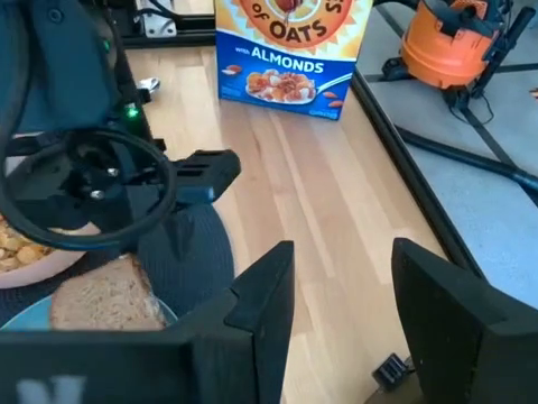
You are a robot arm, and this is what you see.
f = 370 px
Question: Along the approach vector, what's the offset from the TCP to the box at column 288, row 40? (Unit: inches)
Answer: approx. 16.6 inches

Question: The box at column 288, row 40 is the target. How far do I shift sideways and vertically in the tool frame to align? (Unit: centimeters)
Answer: left 2.7 centimeters, up 8.0 centimeters

